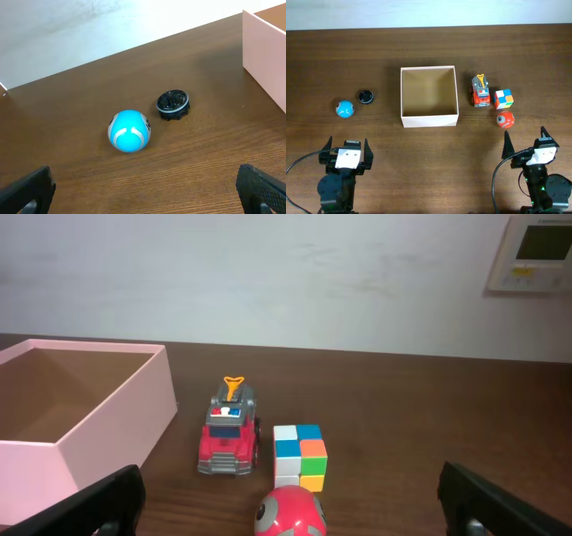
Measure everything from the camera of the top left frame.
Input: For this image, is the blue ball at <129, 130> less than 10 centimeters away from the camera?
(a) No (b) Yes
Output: (a) No
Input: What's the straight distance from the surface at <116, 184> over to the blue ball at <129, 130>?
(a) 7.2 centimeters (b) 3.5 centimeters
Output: (a) 7.2 centimeters
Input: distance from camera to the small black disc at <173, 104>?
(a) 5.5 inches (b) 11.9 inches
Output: (b) 11.9 inches
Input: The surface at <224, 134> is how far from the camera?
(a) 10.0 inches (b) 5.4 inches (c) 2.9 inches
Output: (a) 10.0 inches
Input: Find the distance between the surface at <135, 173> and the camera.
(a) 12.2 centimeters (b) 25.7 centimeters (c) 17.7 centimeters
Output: (b) 25.7 centimeters
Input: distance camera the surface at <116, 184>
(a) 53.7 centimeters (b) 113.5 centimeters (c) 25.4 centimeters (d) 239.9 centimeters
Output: (c) 25.4 centimeters
